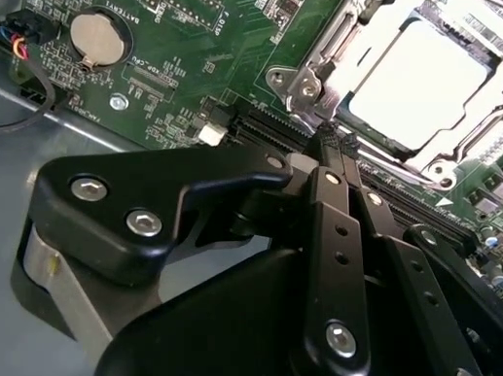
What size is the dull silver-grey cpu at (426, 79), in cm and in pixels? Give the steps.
Real size ≈ 4.3 cm
Edges: (386, 134), (453, 43)
Size in the image = √((453 - 386)² + (134 - 43)²) = 113 px
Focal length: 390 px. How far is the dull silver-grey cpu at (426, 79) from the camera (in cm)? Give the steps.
Distance = focal length × real size / size in the image = 390 × 4.3 / 113 = 14.8 cm
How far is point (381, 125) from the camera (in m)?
0.16
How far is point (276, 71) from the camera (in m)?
0.15
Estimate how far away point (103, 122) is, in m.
0.17
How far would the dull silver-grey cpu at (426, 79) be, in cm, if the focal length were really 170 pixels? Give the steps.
Distance = focal length × real size / size in the image = 170 × 4.3 / 113 = 6.5 cm
